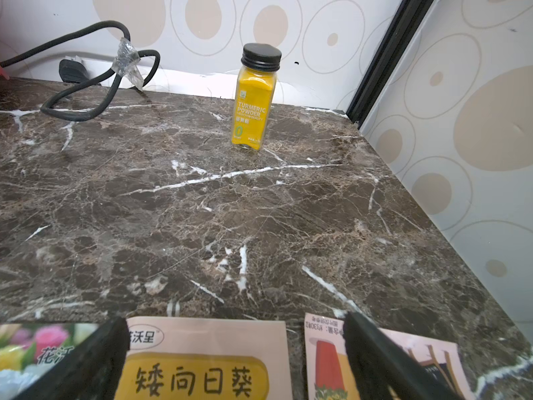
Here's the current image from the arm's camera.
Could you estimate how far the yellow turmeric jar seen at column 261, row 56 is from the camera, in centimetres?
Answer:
22.7 centimetres
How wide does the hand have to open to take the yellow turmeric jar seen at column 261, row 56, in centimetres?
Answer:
4.1 centimetres
